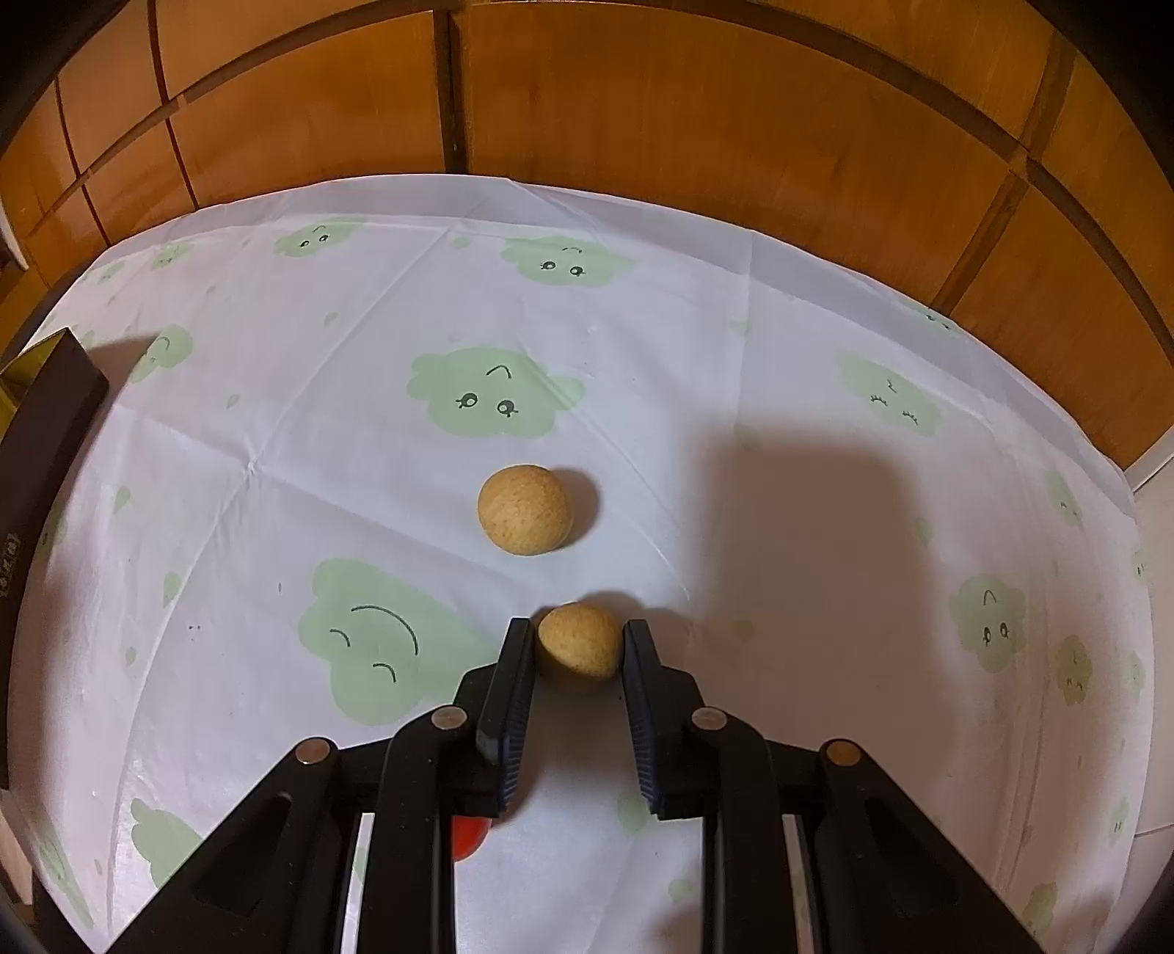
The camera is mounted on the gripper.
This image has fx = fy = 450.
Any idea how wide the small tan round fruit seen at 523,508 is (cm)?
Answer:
2.5 centimetres
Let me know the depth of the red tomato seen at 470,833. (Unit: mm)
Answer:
83 millimetres
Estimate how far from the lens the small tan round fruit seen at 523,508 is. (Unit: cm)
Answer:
12.1 centimetres
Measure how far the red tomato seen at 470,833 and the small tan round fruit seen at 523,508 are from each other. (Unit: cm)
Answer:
8.5 centimetres
